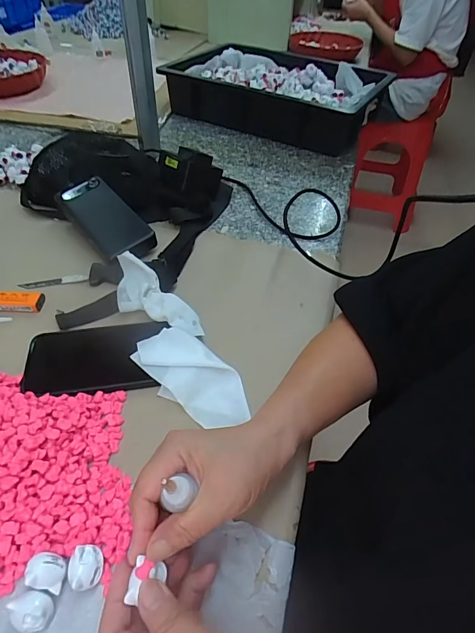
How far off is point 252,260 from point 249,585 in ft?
1.193

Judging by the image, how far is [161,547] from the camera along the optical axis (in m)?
0.234

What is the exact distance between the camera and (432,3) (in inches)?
53.86

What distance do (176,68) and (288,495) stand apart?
0.885 meters

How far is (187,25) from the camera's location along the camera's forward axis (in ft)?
4.692

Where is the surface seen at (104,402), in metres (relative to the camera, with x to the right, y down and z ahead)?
(-0.122, 0.079, 0.351)

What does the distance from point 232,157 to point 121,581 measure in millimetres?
700

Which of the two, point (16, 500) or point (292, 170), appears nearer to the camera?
point (16, 500)

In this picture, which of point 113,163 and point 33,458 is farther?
point 113,163

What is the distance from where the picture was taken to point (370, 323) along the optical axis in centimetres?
37.7

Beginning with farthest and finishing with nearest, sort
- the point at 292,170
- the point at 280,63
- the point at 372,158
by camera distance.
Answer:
1. the point at 372,158
2. the point at 280,63
3. the point at 292,170

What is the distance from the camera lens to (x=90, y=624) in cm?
24.9

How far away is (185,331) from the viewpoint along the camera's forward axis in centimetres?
40.1

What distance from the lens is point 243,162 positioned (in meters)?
0.729

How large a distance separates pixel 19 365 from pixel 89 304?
96mm

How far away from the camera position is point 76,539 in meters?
0.272

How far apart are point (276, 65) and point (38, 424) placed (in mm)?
966

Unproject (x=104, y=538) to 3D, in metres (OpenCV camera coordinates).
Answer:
(-0.096, 0.159, 0.276)

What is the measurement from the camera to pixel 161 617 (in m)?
0.214

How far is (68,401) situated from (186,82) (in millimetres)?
736

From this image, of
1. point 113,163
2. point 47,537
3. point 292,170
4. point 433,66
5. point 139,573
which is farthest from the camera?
point 433,66

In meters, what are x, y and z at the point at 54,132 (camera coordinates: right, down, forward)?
(-0.388, -0.391, 0.812)

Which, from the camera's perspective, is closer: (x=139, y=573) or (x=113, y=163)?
(x=139, y=573)
